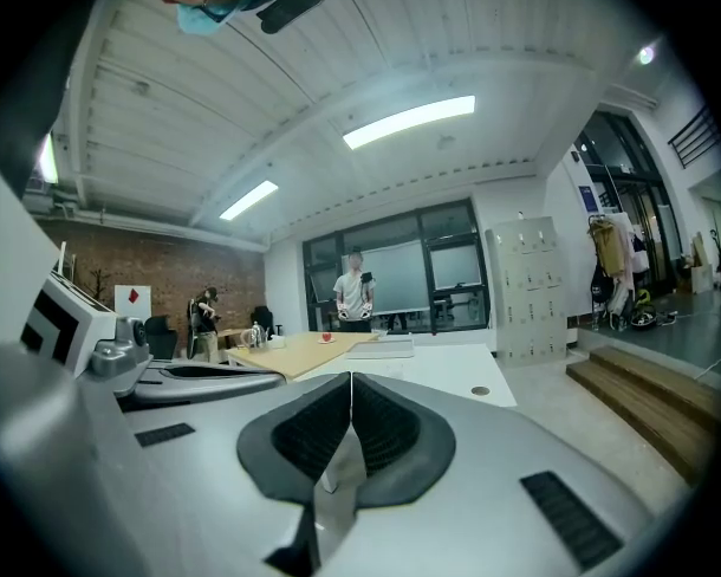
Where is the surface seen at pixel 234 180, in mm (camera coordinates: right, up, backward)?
(-1538, 1335, -1714)

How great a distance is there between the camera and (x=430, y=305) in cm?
291.1

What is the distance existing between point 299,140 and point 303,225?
207.8 cm

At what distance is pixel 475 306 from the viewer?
8.828 ft

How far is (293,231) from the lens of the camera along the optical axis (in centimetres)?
368.1

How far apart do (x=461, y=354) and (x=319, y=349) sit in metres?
0.913

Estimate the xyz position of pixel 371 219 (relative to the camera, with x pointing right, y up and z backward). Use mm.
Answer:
(222, 1343, -3340)

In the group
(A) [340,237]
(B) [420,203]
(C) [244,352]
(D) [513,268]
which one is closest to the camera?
(C) [244,352]

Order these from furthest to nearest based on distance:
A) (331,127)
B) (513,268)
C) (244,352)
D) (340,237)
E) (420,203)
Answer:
1. (340,237)
2. (420,203)
3. (513,268)
4. (331,127)
5. (244,352)

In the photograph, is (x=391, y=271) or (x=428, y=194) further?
(x=391, y=271)

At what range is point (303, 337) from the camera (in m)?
1.759

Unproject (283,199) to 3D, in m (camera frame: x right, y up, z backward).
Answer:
(-1.315, 1.530, -2.719)

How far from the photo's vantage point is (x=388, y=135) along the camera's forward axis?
1683 mm

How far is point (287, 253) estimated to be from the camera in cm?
386.1

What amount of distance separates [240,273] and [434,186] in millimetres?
4227

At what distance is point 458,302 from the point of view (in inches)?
110.33

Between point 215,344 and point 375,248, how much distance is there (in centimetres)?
326.2

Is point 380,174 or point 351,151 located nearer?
point 351,151

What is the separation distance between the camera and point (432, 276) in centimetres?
293.3

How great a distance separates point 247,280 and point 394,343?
3890 millimetres

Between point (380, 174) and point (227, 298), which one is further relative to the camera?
point (227, 298)

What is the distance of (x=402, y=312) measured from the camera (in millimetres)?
3165

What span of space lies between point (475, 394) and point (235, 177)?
2.772 m
